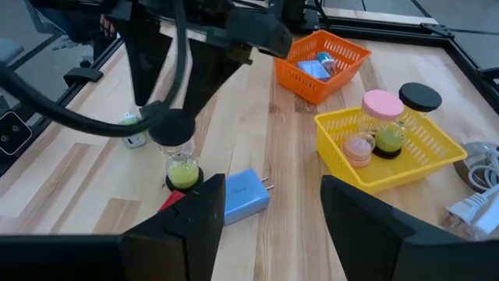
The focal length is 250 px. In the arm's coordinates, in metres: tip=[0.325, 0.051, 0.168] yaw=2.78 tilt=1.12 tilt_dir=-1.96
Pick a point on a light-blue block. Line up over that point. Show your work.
Light-blue block: pixel (245, 192)
Going straight down, the gripper lands: below the picture
Error right in the picture ≈ -0.006 m
Error up in the picture ≈ 0.093 m
Picture right, in the arm's axes = (cos(yaw), sin(yaw)) = (cos(2.78), sin(2.78)) = (-0.935, 0.354)
Picture up, in the arm's axes = (-sin(yaw), cos(yaw)) = (-0.354, -0.935)
Move = error right × picture right + error up × picture up = -0.006 × (-0.935, 0.354) + 0.093 × (-0.354, -0.935) = (-0.027, -0.089) m
Goal = tip + move = (0.325, 0.051) + (-0.027, -0.089) = (0.298, -0.038) m
Distance to move = √((-0.027)² + (-0.089)²) = 0.093 m
Lined up before the move (within 0.02 m)? 0.093 ≥ 0.02, so no
